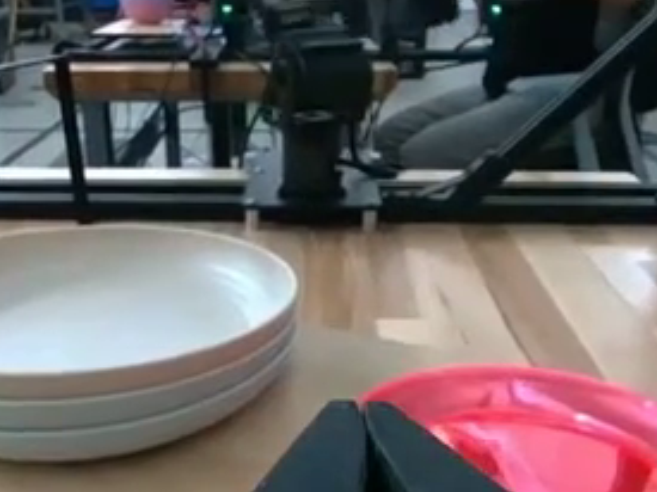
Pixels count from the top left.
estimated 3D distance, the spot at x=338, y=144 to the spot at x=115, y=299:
34.7 cm
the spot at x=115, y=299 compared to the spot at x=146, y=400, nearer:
The spot at x=146, y=400
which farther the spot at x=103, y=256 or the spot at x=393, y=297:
The spot at x=393, y=297
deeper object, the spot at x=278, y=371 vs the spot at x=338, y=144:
The spot at x=338, y=144
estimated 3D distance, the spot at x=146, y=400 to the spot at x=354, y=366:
13.5 cm
